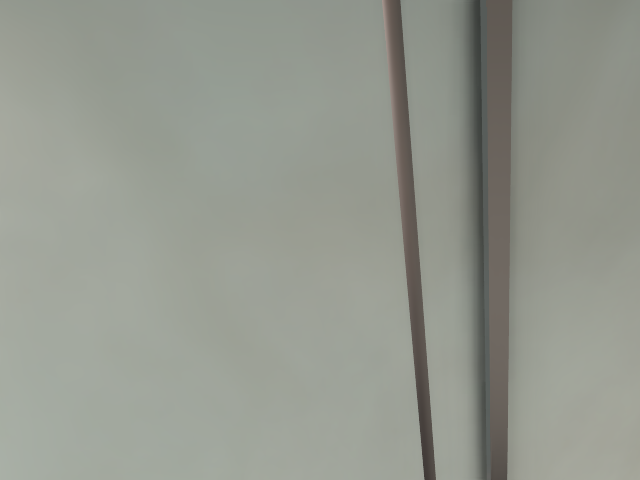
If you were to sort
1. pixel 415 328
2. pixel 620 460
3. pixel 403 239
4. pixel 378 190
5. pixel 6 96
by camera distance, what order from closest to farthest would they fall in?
pixel 6 96 < pixel 378 190 < pixel 403 239 < pixel 415 328 < pixel 620 460

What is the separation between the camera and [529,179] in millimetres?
514

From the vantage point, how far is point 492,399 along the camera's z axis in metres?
0.575

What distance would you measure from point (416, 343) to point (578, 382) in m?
0.336

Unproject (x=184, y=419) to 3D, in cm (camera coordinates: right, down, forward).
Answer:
(-13.4, 17.8, 43.7)

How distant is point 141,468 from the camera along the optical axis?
17.15 inches

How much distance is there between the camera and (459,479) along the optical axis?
0.637 metres

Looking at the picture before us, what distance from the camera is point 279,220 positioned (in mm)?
412

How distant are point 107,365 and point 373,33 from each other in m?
0.378

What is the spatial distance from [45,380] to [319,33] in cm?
37.6

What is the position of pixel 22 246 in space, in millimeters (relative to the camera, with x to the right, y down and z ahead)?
(-228, 5, 339)

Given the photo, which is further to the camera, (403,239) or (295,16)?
(403,239)

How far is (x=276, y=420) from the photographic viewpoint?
480 millimetres

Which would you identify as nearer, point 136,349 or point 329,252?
point 136,349

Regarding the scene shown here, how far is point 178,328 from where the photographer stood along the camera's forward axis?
406 millimetres

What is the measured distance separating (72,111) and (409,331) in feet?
1.307

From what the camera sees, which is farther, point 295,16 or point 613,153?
point 613,153

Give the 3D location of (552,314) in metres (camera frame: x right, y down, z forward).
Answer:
(0.318, 0.102, 0.604)

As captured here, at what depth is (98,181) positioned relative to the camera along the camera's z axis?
1.131 ft

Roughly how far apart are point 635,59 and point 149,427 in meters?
0.672

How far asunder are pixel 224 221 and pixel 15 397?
0.746 feet

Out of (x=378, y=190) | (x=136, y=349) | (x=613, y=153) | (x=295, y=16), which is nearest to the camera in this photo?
(x=295, y=16)

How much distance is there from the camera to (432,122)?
442mm
